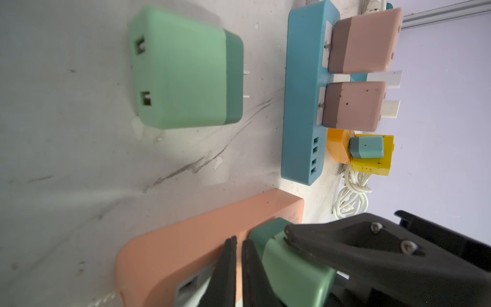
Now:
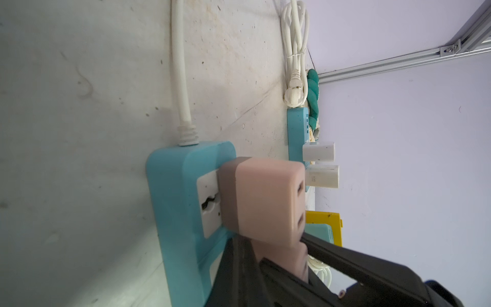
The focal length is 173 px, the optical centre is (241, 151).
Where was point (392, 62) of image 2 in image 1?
out of view
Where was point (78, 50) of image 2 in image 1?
out of view
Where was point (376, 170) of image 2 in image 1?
[436, 129]
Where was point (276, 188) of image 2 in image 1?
[381, 22]
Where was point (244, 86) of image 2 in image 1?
out of view
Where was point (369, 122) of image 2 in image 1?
[441, 76]
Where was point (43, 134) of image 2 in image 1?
out of view
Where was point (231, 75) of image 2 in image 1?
out of view
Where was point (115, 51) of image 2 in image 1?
out of view
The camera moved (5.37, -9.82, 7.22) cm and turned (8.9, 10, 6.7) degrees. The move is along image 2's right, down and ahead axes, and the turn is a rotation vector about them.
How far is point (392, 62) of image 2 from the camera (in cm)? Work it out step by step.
Same point in image 1: out of view, so can't triangulate
Estimated depth ≈ 56.8 cm
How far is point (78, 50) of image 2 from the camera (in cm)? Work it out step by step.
Same point in image 1: out of view, so can't triangulate
Estimated depth ≈ 7.4 cm
